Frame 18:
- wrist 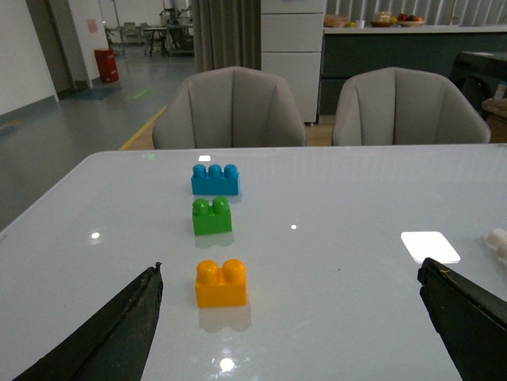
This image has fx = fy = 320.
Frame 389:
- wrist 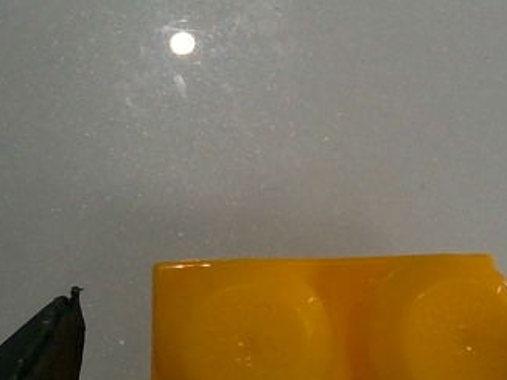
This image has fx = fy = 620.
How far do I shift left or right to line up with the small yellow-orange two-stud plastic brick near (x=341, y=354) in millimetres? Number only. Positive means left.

-4

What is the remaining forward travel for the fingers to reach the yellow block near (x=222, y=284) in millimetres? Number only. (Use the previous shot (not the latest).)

200

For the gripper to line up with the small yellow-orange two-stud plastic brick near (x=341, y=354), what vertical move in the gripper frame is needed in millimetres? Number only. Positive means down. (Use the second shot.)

7

